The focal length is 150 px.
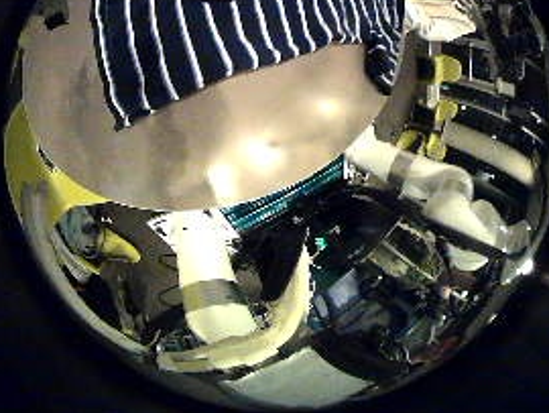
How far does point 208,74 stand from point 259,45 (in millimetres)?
65

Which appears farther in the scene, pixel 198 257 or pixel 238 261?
pixel 238 261

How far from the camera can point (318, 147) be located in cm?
23.1

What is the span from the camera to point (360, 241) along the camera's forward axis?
340mm

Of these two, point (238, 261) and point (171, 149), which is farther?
point (238, 261)

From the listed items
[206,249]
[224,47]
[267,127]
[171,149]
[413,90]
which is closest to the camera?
[224,47]

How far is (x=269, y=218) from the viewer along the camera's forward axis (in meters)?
0.390

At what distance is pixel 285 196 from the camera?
1.199 feet

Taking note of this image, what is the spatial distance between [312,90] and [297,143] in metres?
0.079

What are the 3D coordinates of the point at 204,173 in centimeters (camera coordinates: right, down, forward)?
(-8.6, -3.4, 18.1)

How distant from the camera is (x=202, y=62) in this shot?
8.5cm

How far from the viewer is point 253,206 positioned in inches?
13.46

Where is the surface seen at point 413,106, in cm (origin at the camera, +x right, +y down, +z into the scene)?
(257.0, -145.6, 170.5)

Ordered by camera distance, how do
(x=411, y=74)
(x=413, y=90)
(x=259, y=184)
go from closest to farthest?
(x=259, y=184)
(x=411, y=74)
(x=413, y=90)

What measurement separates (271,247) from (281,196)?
6.60 inches

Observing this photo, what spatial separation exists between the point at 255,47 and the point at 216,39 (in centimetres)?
4.3

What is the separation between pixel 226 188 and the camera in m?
0.208

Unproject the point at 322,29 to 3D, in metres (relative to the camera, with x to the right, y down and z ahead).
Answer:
(0.059, -0.202, 0.093)

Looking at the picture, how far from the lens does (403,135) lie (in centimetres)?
188.8

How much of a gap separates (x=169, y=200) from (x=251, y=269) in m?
0.354

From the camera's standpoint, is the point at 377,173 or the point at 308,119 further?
the point at 377,173

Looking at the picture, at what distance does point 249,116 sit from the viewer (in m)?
0.153

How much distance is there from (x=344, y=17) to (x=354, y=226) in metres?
0.439
